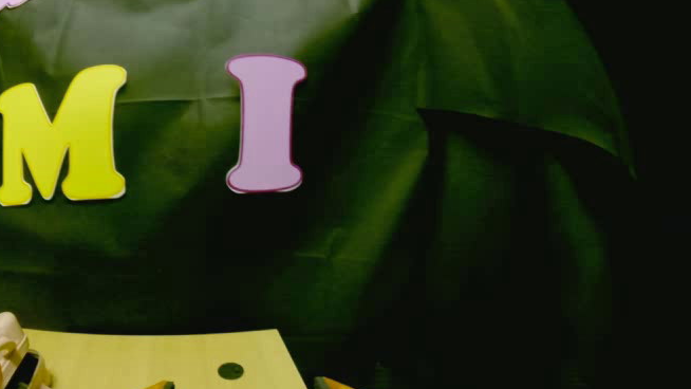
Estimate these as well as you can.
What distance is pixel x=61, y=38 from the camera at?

52.3 centimetres

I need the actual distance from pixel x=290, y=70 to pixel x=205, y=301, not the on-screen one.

64.0 centimetres

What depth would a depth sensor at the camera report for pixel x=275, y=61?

70.6 centimetres

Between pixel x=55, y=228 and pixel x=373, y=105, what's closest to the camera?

pixel x=55, y=228

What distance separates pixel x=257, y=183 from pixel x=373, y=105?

39.1 centimetres

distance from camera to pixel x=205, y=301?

73.6 centimetres

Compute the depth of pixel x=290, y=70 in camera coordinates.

72.2 centimetres

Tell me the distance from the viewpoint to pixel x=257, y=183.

72.5 centimetres

